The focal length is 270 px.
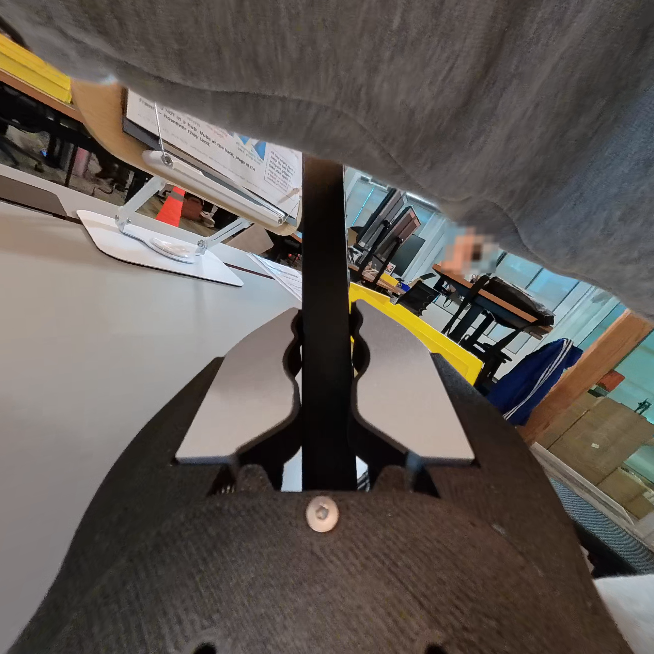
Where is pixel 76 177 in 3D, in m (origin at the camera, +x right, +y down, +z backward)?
(-2.684, -1.597, -2.940)

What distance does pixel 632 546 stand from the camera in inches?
12.91

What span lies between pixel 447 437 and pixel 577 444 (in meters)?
4.728

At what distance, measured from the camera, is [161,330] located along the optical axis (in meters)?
0.278

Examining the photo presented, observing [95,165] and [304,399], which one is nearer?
[304,399]

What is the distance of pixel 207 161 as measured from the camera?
35.4cm

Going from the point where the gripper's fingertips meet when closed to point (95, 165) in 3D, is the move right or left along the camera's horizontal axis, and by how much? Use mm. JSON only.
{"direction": "left", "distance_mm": 3130}

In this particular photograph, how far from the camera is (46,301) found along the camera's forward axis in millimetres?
229

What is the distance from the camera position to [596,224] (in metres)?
0.086

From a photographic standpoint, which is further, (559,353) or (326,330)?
(559,353)

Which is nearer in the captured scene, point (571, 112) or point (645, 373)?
point (571, 112)

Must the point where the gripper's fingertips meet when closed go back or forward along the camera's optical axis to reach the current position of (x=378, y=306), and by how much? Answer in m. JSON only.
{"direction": "forward", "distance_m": 0.375}

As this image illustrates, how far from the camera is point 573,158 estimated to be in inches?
3.10

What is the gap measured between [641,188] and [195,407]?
0.137m

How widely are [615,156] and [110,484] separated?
0.490 ft

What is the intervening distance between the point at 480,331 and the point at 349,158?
291.9 cm

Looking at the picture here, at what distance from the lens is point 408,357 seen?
0.094 metres

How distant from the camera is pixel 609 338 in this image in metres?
2.183

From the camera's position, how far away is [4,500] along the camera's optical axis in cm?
11.8

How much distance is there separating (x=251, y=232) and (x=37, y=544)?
9.549ft

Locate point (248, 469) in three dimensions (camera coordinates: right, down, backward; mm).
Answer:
(-17, 31, -60)

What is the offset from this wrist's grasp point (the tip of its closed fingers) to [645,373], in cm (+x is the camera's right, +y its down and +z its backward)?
(507.9, 75.0, -423.2)

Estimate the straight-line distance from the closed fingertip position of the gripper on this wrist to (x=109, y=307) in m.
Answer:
0.240

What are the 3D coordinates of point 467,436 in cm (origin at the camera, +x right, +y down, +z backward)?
(3.5, 2.7, -6.8)

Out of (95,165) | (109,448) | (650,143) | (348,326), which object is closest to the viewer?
(650,143)

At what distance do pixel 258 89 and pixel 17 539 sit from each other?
0.614 ft

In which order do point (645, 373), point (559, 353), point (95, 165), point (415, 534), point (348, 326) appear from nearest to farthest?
point (415, 534), point (348, 326), point (559, 353), point (95, 165), point (645, 373)
